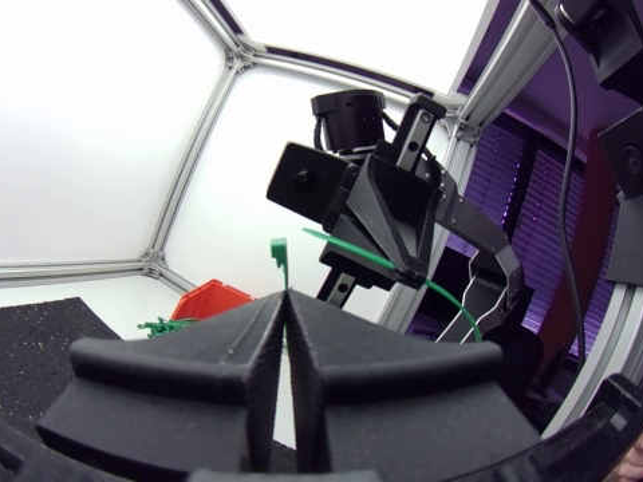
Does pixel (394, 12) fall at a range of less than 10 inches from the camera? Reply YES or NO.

NO

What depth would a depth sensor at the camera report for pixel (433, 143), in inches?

Pixel (433, 143) sits about 30.0 inches away.

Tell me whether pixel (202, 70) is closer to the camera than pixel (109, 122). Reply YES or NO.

NO

